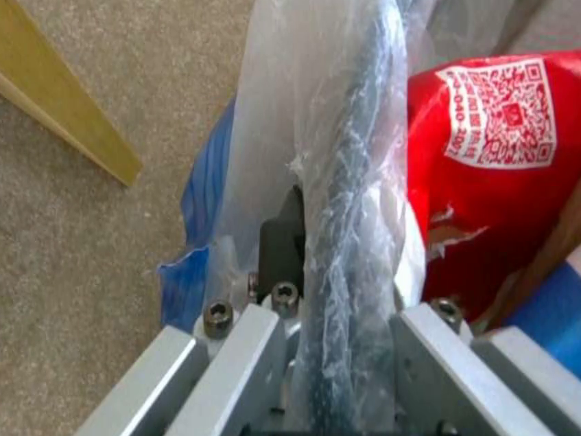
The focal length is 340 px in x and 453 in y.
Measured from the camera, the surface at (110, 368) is 33.6cm away.
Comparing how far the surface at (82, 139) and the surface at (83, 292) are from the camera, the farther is the surface at (83, 292).
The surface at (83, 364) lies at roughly 33.1cm from the camera.
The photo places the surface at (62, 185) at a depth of 34.3cm.
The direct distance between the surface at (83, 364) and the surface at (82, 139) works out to 19.5cm.
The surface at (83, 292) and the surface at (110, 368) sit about 6.5cm from each other.
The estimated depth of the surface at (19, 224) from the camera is 33.1cm.
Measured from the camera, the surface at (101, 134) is 25.3cm away.
